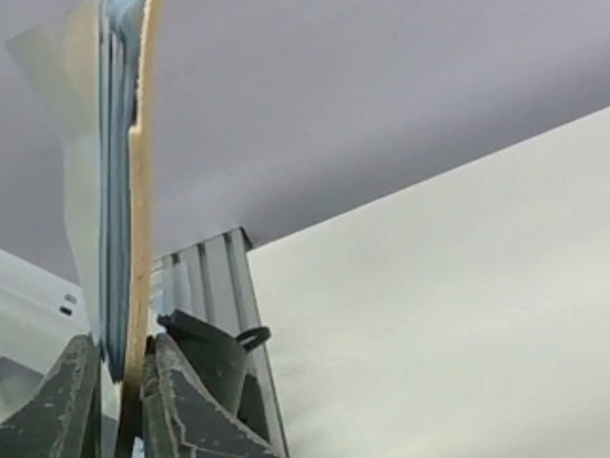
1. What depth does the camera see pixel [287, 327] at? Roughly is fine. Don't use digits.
Seventy-three centimetres.
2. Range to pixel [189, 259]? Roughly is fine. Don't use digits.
Eighty-five centimetres.
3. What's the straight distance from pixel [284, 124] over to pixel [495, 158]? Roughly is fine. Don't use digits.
Nineteen centimetres.
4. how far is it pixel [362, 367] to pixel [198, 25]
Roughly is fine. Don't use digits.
Thirty-three centimetres.
